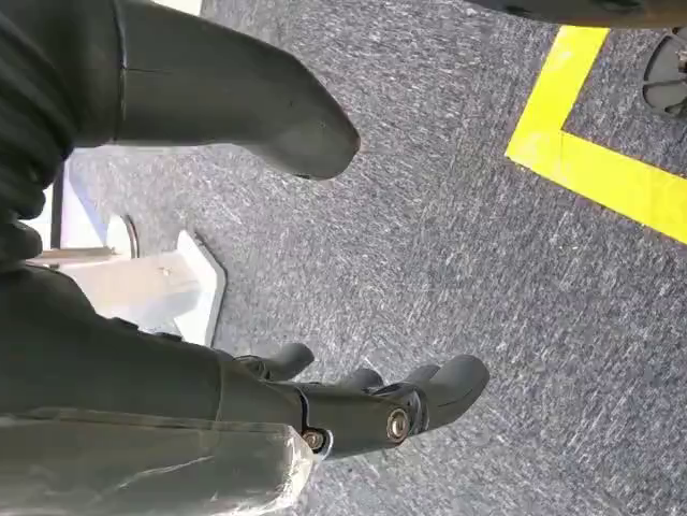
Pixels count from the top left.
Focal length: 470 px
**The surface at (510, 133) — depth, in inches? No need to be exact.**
25 inches

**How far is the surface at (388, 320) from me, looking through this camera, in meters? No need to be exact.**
0.83 meters

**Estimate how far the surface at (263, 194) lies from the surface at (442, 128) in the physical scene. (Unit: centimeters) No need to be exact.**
51 centimeters

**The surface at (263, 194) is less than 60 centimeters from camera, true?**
no

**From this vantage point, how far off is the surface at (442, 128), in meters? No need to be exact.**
0.71 meters

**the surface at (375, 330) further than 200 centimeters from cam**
no

